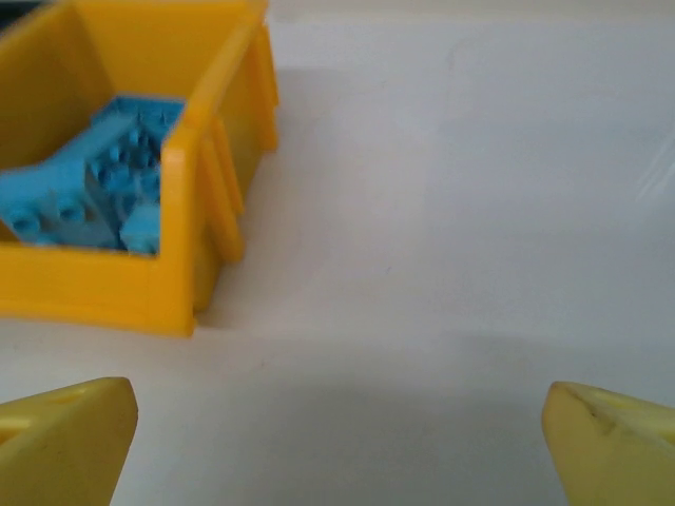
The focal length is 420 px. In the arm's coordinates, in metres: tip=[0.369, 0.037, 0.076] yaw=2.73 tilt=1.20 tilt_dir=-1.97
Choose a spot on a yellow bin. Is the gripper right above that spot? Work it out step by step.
Yellow bin: at (195, 201)
Spot straight below the gripper: (346, 473)
Gap right in the picture ≈ -0.053 m
Gap up in the picture ≈ 0.074 m
Picture right, in the arm's axes = (cos(yaw), sin(yaw)) = (cos(2.73), sin(2.73)) = (-0.916, 0.400)
Picture up, in the arm's axes = (-sin(yaw), cos(yaw)) = (-0.400, -0.916)
Move = gap right * picture right + gap up * picture up = -0.053 * (-0.916, 0.400) + 0.074 * (-0.400, -0.916) = (0.019, -0.089) m
Target = tip + move = (0.369, 0.037) + (0.019, -0.089) = (0.388, -0.052) m
Distance to move = sqrt(0.019^2 + (-0.089)^2) = 0.091 m
Lined up (within 0.02 m)? 0.091 >= 0.02, so no
